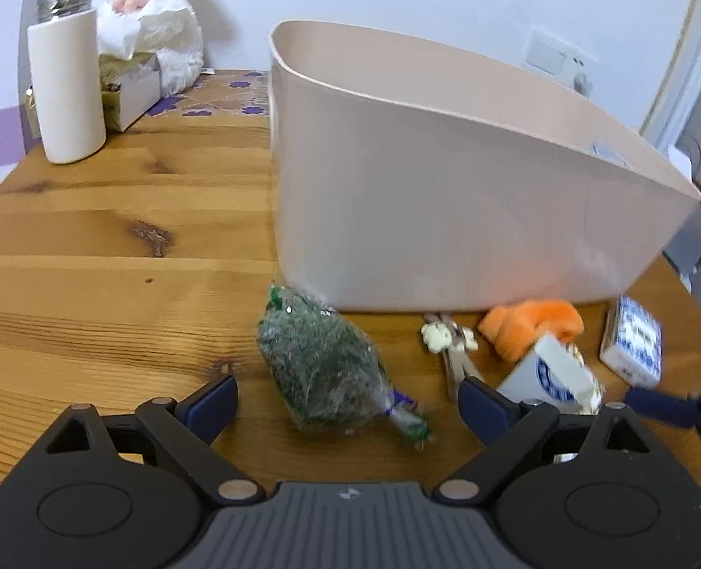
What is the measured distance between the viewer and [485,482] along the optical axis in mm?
61

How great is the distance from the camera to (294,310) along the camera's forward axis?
152 mm

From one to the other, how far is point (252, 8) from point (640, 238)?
21.21 inches

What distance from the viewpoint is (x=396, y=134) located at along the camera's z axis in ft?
0.377

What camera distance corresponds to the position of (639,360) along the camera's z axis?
0.186m

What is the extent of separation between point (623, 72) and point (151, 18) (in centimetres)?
81.6

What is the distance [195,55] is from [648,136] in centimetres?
92.5

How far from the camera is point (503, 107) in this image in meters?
0.308

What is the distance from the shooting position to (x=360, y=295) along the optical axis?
18.3 centimetres

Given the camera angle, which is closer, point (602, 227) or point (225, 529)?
point (225, 529)

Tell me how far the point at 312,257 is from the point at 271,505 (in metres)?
0.122

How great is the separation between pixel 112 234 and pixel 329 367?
6.86 inches

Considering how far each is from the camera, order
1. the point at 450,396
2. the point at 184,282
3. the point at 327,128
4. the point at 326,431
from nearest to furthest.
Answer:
the point at 327,128, the point at 326,431, the point at 450,396, the point at 184,282

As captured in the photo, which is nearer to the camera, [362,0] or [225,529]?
[225,529]

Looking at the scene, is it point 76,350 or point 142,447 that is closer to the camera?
point 142,447

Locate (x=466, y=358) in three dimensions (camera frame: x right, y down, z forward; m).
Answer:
(0.056, 0.036, 0.174)

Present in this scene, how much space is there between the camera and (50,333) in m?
0.150

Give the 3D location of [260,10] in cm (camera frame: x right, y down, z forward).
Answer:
(-12.8, -39.3, 42.1)

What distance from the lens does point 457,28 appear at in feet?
1.547

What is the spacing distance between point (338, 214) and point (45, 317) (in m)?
0.169

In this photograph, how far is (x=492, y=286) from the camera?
0.190 m

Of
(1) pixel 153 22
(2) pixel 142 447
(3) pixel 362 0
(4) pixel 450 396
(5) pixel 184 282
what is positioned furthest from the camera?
(3) pixel 362 0

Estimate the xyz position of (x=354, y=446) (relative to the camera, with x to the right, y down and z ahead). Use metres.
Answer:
(0.002, 0.069, 0.149)
